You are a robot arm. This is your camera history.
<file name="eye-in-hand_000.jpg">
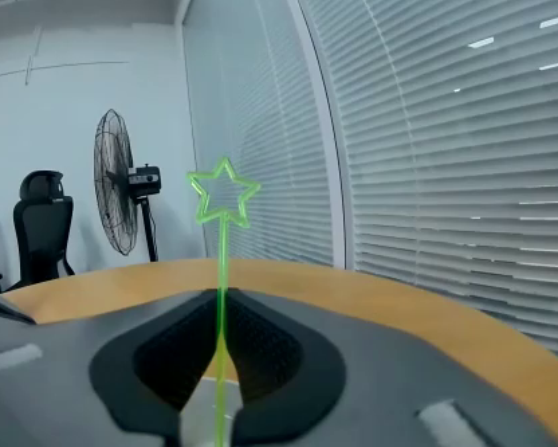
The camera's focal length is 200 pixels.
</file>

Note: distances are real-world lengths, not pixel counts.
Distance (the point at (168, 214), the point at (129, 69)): 52.7 inches
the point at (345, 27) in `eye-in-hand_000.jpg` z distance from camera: 14.2 inches
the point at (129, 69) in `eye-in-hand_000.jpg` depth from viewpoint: 42.6 inches
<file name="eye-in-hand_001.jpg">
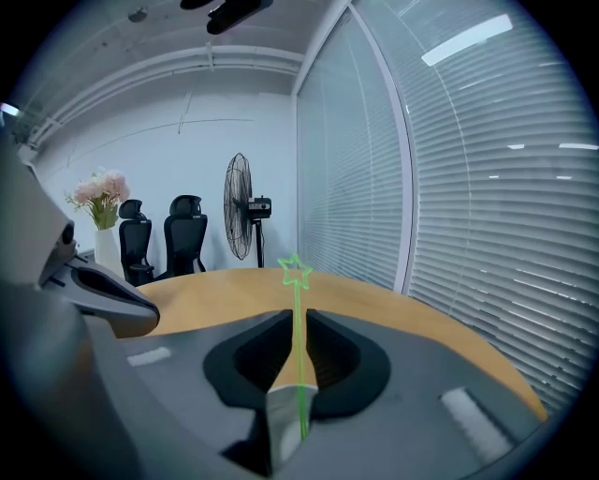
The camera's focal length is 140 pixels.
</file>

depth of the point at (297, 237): 60.5 inches
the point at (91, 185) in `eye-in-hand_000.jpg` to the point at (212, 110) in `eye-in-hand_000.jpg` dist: 44.2 inches
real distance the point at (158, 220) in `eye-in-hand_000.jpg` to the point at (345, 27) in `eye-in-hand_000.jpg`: 64.2 inches
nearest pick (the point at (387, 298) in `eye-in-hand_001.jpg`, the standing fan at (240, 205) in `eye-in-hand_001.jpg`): the point at (387, 298) in `eye-in-hand_001.jpg`
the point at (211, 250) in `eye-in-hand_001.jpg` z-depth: 60.0 inches
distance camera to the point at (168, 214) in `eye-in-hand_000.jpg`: 57.6 inches
